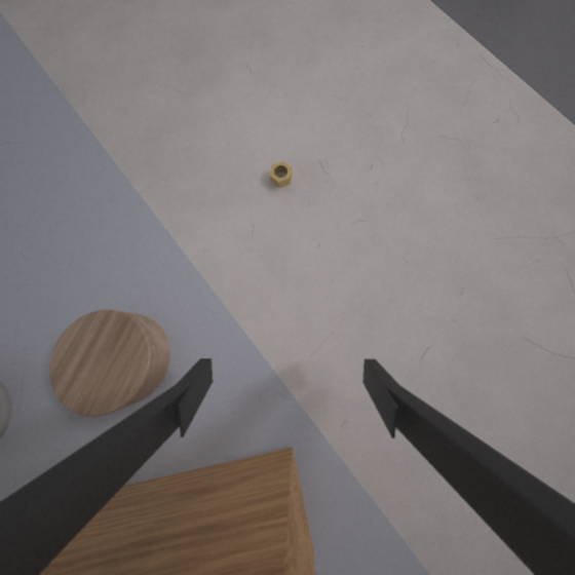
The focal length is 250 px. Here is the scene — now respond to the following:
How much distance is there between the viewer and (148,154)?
0.171 m

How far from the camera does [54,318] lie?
0.151 m

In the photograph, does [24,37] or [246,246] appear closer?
[246,246]

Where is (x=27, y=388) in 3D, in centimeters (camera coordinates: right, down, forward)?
(-14.8, 5.7, 14.3)

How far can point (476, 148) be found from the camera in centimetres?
16.1

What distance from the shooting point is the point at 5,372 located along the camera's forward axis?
146mm

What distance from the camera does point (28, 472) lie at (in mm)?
135

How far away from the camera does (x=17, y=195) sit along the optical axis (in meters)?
0.169

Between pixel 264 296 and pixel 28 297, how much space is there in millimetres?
145

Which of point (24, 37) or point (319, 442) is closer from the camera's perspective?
point (319, 442)

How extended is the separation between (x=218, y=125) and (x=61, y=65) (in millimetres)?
136

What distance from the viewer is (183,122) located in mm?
175

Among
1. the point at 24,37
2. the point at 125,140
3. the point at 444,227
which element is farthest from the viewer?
the point at 24,37

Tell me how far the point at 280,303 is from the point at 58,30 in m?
0.278

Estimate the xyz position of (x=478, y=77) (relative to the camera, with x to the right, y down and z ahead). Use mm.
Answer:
(130, -143, 172)

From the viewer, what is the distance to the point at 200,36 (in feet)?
0.623

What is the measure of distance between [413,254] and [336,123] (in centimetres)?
10.1
